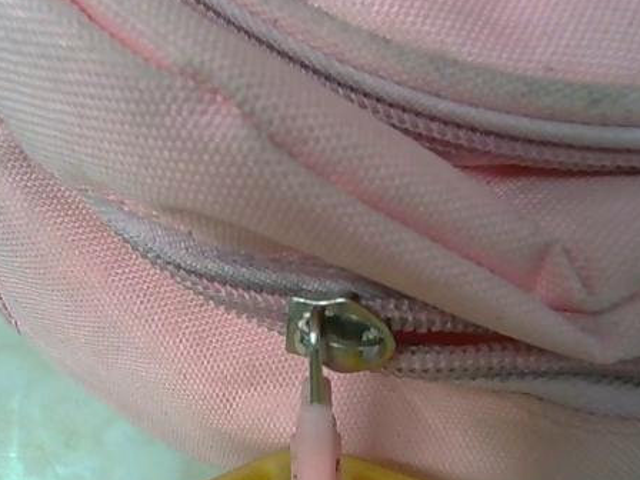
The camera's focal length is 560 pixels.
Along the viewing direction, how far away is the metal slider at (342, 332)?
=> Approximately 3.6 in
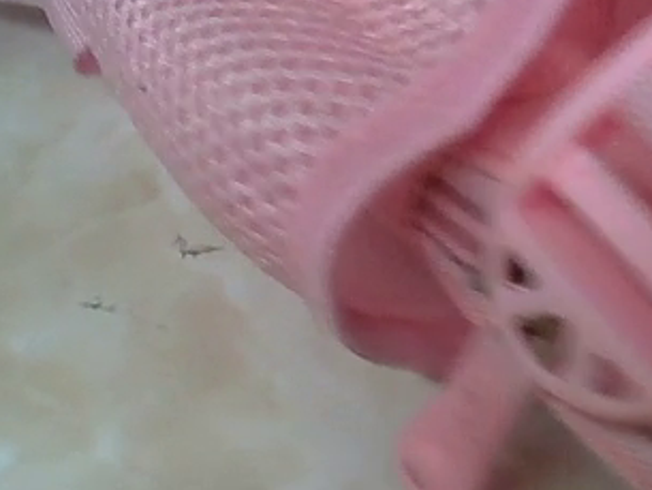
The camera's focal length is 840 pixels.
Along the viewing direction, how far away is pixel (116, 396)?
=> Approximately 5.6 in
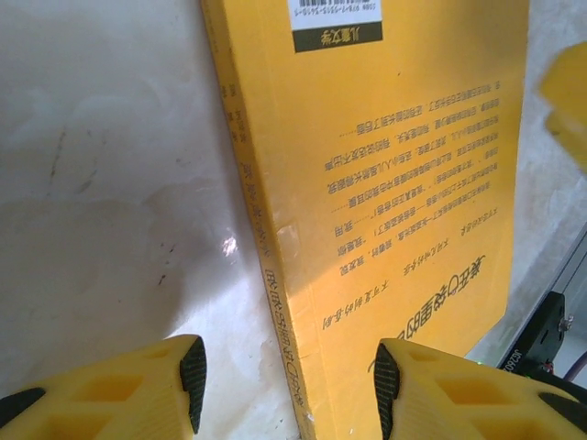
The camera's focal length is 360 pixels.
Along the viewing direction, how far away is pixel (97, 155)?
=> Approximately 3.2 in
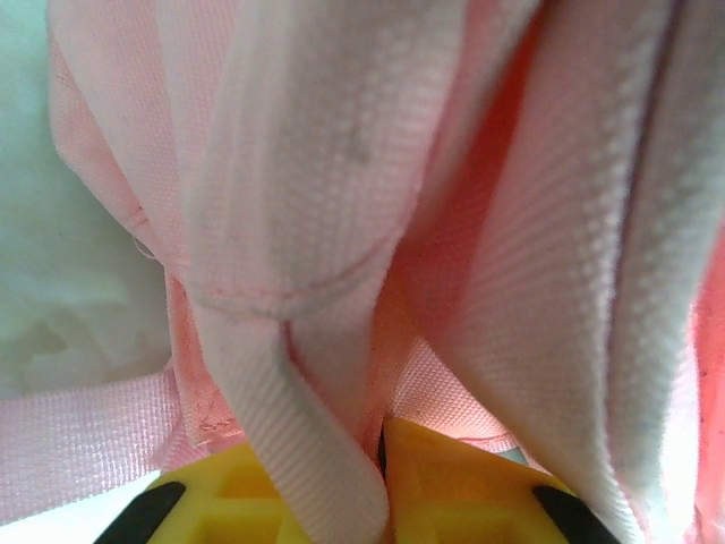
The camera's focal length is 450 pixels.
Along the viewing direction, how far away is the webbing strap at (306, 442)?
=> Approximately 2.3 in
